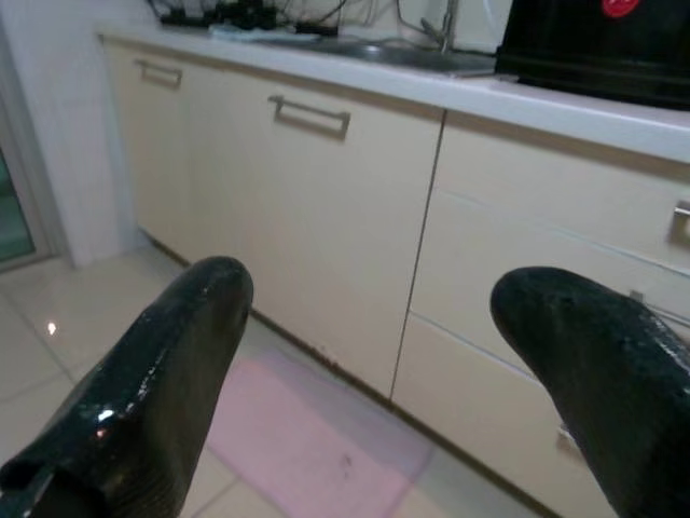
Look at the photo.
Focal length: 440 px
- Of the spot at pixel (228, 63) and the spot at pixel (455, 162), which sits deeper in the scene?
- Probably the spot at pixel (228, 63).
- The spot at pixel (323, 36) or the spot at pixel (562, 316): which one is nearer the camera?
- The spot at pixel (562, 316) sits closer.
- Between the spot at pixel (323, 36) and the spot at pixel (228, 266), how far is it? A rough figure will do.
- The distance is about 1223 millimetres.
